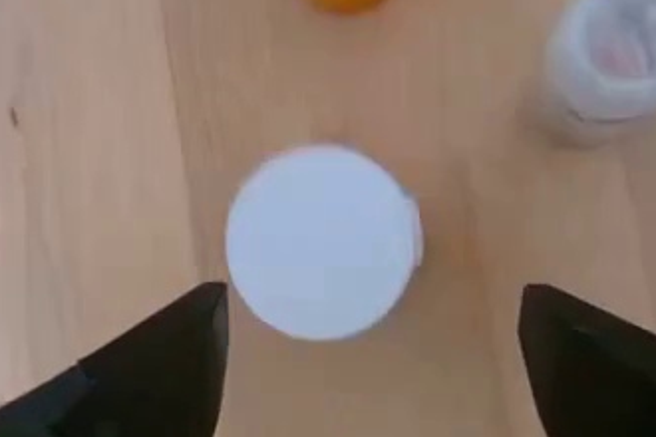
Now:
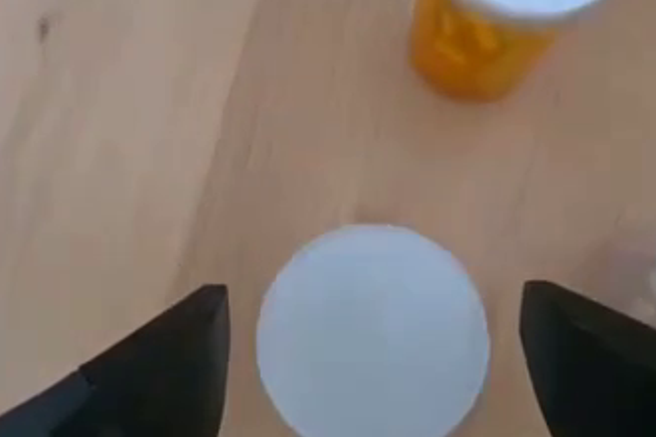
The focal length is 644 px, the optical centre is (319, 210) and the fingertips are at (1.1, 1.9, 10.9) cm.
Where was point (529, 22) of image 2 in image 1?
out of view
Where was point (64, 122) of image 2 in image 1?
[62, 179]
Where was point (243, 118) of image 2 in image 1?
[194, 107]
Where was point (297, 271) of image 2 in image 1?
[245, 212]
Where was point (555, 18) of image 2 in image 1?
out of view
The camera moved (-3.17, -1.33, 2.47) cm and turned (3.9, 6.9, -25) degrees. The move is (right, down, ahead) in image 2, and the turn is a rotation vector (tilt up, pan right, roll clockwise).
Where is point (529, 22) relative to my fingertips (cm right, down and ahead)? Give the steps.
In image 1: out of view, so can't triangulate
Depth by eye: about 13.5 cm
Right of the camera = (x - centre x) * depth / focal length = (529 - 319) * 13.5 / 644 = 4.4 cm
Down from the camera = (y - centre y) * depth / focal length = (22 - 210) * 13.5 / 644 = -3.9 cm
Offset = (right, down, depth) - fingertips = (4.4, -3.9, 13.5) - (1.1, 1.9, 10.9) = (3.3, -5.8, 2.6) cm
Between the fingers? no
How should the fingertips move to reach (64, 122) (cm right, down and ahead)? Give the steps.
In image 1: (62, 179)
Lens distortion: small
With the camera's turn undone = (62, 179) rotated by (-3.9, -6.9, 25) degrees = (2, 93)
Parallax in x = 2 - 64 = -62 px
Pixels from centre = 2 - 319 = -317 px
Depth = (focal length * move right - pixels from centre * move ahead) / parallax = (644 * (-3.17) - (-317) * 2.47) / (-62) = (-2041.48 - (-782.99)) / (-62) = -1258.49 / (-62) = 20.3 cm
Right of the camera = (x - centre x) * depth / focal length = (64 - 319) * 20.3 / 644 = -8.0 cm
Down from the camera = (y - centre y) * depth / focal length = (122 - 210) * 20.3 / 644 = -2.8 cm
Offset = (right, down, depth) - fingertips = (-8.0, -2.8, 20.3) - (1.1, 1.9, 10.9) = (-9.1, -4.7, 9.4) cm
Between the fingers? no
